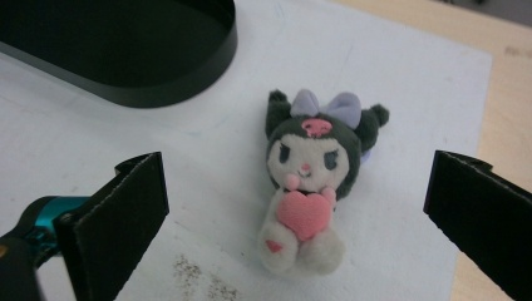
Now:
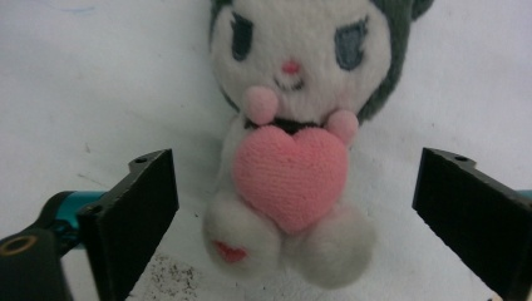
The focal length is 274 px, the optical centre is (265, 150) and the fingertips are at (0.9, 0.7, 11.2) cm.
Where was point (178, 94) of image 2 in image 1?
[239, 180]
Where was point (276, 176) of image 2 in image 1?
[298, 210]
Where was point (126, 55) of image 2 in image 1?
[213, 157]
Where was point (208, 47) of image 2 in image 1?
[266, 156]
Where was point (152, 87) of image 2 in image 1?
[225, 175]
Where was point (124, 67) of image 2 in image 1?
[211, 163]
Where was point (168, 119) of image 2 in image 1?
[232, 193]
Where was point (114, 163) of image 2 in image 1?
[197, 217]
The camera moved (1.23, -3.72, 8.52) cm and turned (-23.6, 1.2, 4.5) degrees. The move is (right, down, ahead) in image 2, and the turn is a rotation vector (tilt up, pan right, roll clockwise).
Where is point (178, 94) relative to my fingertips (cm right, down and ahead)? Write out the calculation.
In image 1: (239, 180)
Lens distortion: small
With the camera's turn undone = (239, 180) rotated by (23.6, -1.2, -4.5) degrees = (230, 67)
Parallax in x = 230 - 178 = 52 px
Pixels from centre = 230 - 265 = -35 px
Depth = (focal length * move right - pixels from centre * move ahead) / parallax = (274 * 1.23 - (-35) * 8.52) / 52 = (337.02 - (-298.2)) / 52 = 635.22 / 52 = 12.2 cm
Right of the camera = (x - centre x) * depth / focal length = (178 - 265) * 12.2 / 274 = -3.9 cm
Down from the camera = (y - centre y) * depth / focal length = (94 - 150) * 12.2 / 274 = -2.5 cm
From the fingertips = (right, down, depth) - fingertips = (-3.9, -2.5, 12.2) - (0.9, 0.7, 11.2) = (-4.8, -3.2, 1.0) cm
Between the fingers? no
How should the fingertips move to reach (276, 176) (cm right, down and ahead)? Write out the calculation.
In image 1: (298, 210)
Lens distortion: small
With the camera's turn undone = (298, 210) rotated by (23.6, -1.2, -4.5) degrees = (292, 93)
Parallax in y = 93 - 176 = -83 px
Pixels from centre = 93 - 150 = -57 px
Depth = (focal length * move down - pixels from centre * move ahead) / parallax = (274 * (-3.72) - (-57) * 8.52) / (-83) = (-1019.28 - (-485.64)) / (-83) = -533.64 / (-83) = 6.4 cm
Right of the camera = (x - centre x) * depth / focal length = (276 - 265) * 6.4 / 274 = 0.3 cm
Down from the camera = (y - centre y) * depth / focal length = (176 - 150) * 6.4 / 274 = 0.6 cm
From the fingertips = (right, down, depth) - fingertips = (0.3, 0.6, 6.4) - (0.9, 0.7, 11.2) = (-0.6, -0.1, -4.8) cm
Between the fingers? maybe
